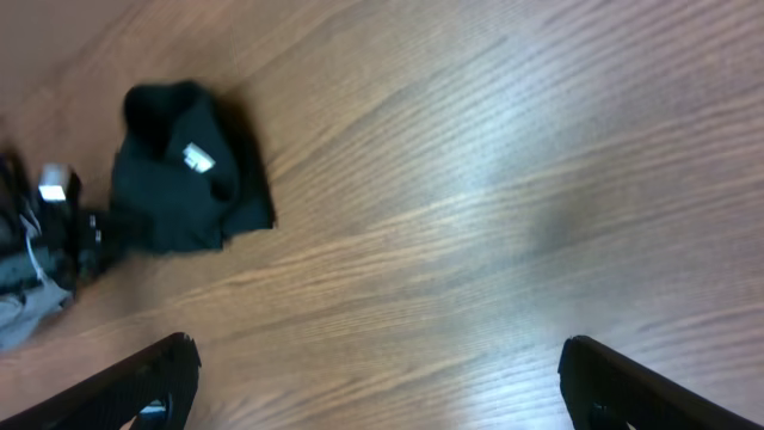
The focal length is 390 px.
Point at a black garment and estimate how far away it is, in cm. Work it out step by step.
Location: (195, 208)
Endpoints: (181, 83), (195, 248)
Size in the image = sqrt((195 - 181)^2 + (248 - 83)^2) = 166 px
Real size ≈ 20.0 cm
Distance from the camera = focal length * real size / size in the image = 390 * 20.0 / 166 = 47.0 cm
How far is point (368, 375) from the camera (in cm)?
45.6
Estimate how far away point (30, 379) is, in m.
0.733
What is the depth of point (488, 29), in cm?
35.0
